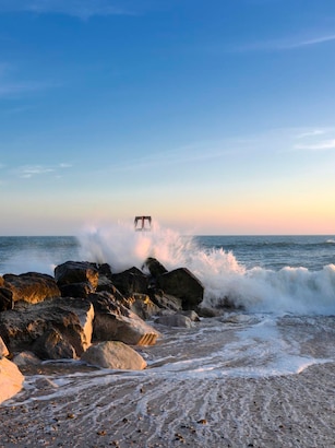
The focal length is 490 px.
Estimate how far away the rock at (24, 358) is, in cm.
633.8
